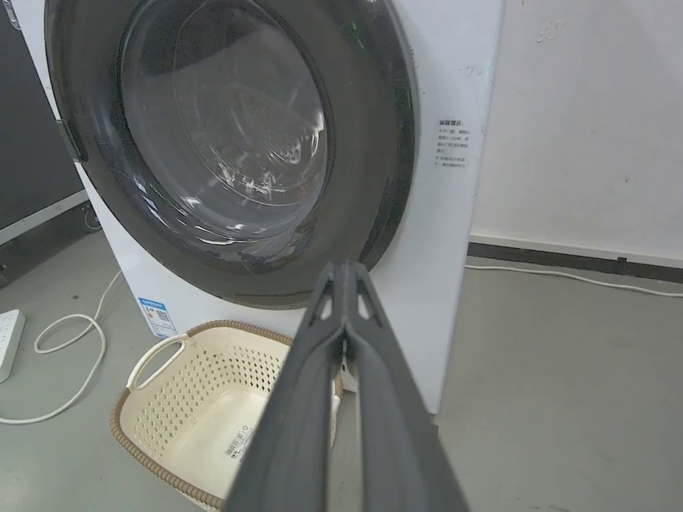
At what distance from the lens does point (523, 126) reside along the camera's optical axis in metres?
0.769

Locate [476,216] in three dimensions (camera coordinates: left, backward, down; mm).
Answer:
(-354, -920, -104)

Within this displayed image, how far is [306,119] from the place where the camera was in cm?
40.8

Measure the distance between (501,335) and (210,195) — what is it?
637mm

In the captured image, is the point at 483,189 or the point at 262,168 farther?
the point at 483,189

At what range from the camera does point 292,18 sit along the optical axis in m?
0.310

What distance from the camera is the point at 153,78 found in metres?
0.442

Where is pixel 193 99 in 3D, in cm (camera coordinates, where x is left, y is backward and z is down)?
(19.4, -44.7, -20.4)

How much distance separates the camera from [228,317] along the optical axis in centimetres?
61.4

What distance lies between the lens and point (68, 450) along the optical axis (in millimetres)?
571

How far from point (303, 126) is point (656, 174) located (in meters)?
0.784

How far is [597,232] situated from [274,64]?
0.838 m

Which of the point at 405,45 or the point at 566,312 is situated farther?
the point at 566,312

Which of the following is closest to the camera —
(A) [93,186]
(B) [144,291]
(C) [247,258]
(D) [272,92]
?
(D) [272,92]

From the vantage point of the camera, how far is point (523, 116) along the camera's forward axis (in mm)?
760

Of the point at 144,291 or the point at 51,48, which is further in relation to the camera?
the point at 144,291

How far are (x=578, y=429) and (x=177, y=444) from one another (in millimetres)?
659

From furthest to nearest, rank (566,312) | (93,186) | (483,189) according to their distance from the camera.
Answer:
(483,189), (566,312), (93,186)

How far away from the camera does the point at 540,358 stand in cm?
68.2

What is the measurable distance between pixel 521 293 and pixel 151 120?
840mm

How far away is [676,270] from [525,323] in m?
0.408

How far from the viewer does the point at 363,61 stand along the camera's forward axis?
11.49 inches

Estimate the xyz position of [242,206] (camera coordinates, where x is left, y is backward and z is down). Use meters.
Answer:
(0.146, -0.514, -0.073)
